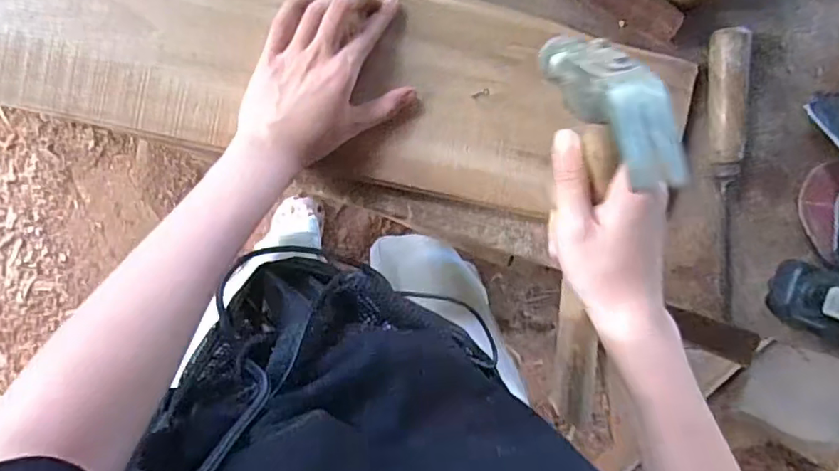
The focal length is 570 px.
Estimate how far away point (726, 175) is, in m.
0.466
